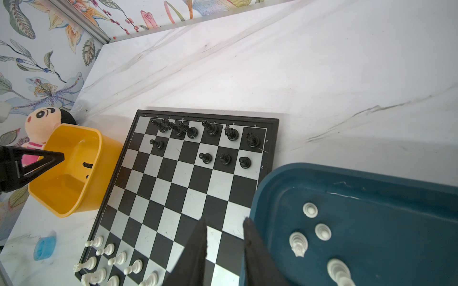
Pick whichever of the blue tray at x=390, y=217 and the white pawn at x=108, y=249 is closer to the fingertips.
blue tray
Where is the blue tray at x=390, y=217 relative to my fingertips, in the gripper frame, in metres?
right 0.18, down 0.06, forward 0.05
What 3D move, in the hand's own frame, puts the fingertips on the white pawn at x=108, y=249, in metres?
left 0.19, down 0.20, forward 0.10
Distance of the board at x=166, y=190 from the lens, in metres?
0.27
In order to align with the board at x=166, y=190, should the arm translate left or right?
left
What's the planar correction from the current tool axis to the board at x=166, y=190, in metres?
left 0.09, down 0.11
